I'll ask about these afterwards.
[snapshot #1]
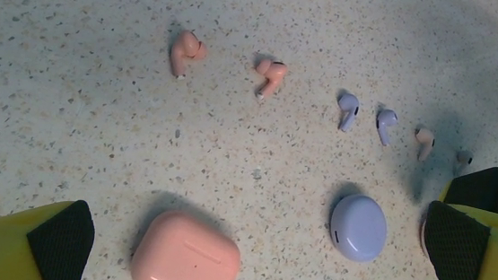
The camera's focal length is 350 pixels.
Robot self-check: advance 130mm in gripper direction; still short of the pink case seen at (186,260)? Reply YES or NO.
NO
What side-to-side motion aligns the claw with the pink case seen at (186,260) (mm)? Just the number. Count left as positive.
+39
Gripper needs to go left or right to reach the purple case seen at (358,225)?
right
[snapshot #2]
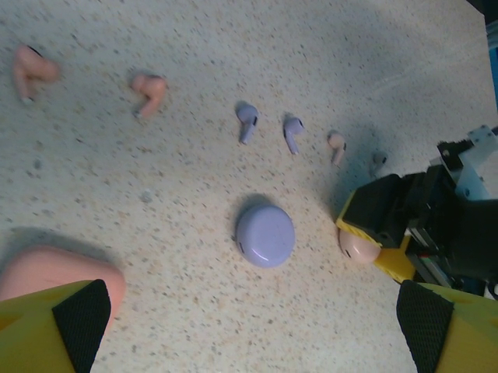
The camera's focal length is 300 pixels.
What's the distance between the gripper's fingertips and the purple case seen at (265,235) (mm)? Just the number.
134
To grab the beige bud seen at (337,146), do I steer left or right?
right
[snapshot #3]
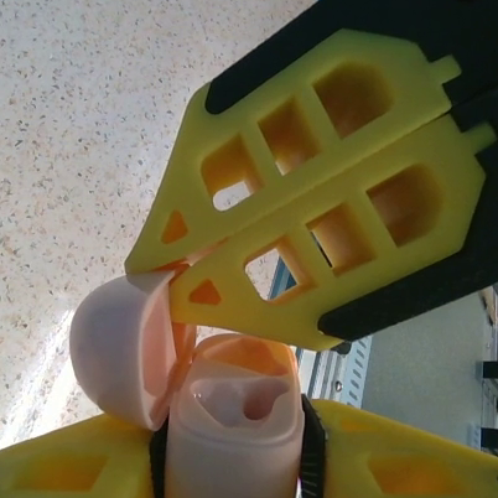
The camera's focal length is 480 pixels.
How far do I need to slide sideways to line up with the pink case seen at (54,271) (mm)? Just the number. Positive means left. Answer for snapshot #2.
+102
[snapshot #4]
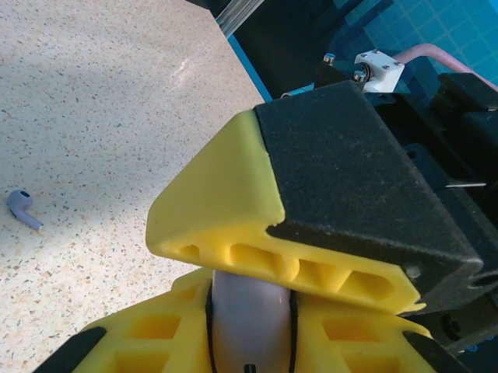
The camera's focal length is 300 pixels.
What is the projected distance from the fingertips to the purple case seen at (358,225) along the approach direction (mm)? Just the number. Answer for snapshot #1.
119
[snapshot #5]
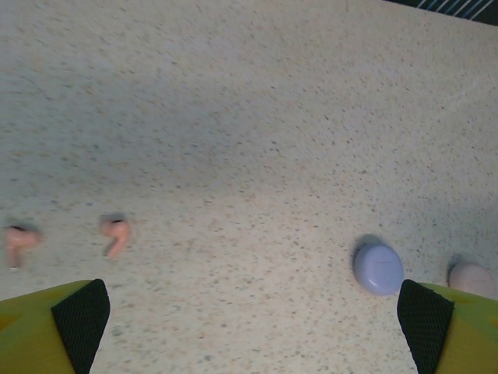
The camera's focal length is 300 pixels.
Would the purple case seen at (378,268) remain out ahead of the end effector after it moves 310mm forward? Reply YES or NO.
NO
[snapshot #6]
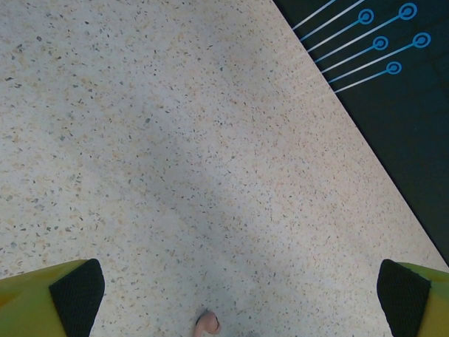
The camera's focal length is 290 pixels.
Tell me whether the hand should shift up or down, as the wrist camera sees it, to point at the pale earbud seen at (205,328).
down
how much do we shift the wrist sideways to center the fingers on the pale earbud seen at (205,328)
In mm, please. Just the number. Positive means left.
+31
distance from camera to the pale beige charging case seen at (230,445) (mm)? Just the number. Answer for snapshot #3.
66
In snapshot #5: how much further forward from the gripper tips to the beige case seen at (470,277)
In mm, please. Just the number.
170
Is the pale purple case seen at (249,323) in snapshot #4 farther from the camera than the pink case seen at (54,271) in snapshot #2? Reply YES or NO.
NO
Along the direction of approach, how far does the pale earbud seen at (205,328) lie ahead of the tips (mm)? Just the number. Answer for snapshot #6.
97
